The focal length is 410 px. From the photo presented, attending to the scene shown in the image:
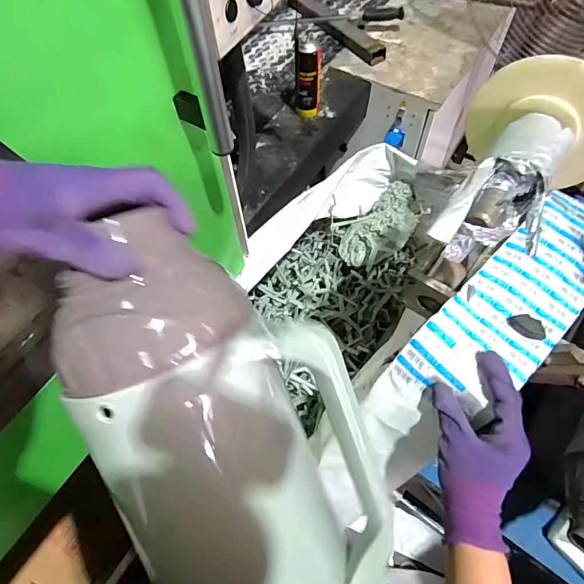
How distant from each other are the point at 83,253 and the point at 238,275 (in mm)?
626

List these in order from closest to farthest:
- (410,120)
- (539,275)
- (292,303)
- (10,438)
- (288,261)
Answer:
(539,275) → (10,438) → (292,303) → (288,261) → (410,120)

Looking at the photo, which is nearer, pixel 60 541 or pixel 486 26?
pixel 60 541

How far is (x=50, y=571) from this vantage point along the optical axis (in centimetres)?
107.2

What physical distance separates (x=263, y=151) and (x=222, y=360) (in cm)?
90.7

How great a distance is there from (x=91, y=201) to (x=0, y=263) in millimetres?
213

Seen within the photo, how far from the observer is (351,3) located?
135.4 cm

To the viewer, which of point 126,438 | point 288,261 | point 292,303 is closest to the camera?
point 126,438

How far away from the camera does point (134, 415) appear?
0.252 m

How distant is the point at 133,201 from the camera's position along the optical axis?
29.3 cm

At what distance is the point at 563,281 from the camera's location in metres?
0.461

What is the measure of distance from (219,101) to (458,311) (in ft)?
1.163

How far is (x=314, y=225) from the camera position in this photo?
3.468 feet

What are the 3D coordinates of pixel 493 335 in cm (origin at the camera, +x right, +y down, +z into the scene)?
(21.4, 4.7, 43.4)

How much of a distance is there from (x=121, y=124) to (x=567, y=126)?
1.534 ft

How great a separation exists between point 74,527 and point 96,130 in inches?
44.48

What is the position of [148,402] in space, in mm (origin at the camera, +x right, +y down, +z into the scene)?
(-88, 68, 250)

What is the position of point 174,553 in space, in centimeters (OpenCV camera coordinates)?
(-8.8, 19.6, 30.6)

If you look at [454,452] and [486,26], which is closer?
[454,452]

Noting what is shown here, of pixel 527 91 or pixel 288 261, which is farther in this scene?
pixel 288 261

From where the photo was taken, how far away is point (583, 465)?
0.585 meters

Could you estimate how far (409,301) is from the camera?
0.525 metres

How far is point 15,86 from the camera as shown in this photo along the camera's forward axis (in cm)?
35.9
